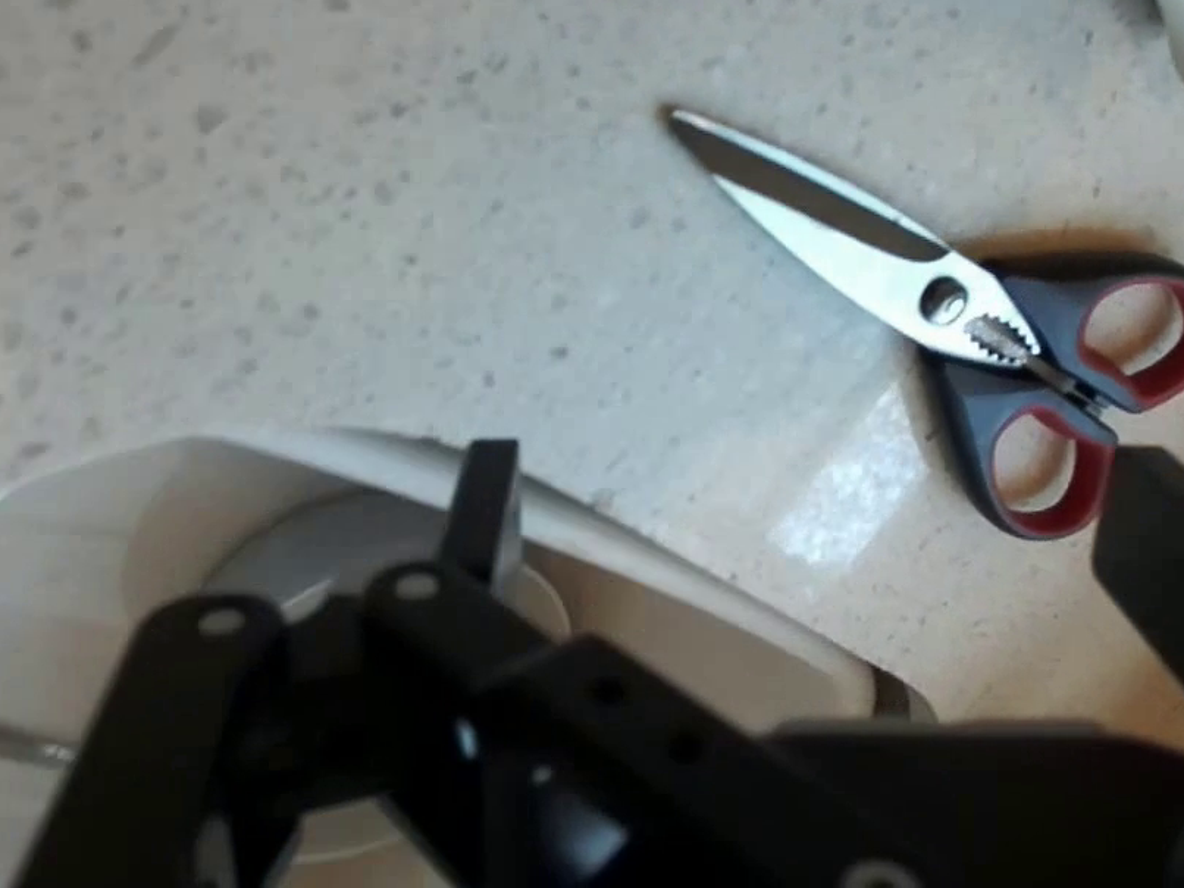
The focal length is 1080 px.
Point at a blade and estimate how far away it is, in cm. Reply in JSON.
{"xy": [849, 235], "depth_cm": 23.8}
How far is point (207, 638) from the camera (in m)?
0.10
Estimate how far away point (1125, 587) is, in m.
0.15
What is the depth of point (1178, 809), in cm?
8.6
